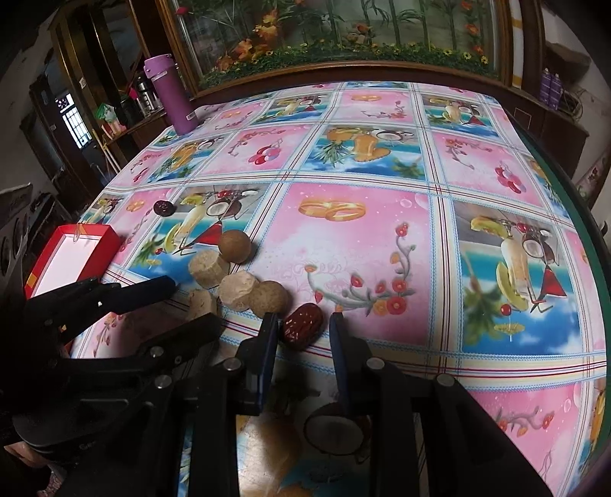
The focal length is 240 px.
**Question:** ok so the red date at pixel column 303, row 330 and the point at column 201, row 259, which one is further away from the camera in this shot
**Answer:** the point at column 201, row 259

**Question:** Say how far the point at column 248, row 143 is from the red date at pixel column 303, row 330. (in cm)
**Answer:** 28.1 cm

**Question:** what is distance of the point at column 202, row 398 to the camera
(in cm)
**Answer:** 5.8 cm

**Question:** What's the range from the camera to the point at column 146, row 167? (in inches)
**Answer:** 14.7 in

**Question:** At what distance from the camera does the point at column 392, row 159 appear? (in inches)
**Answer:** 8.4 in

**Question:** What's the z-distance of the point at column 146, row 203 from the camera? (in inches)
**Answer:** 10.5 in

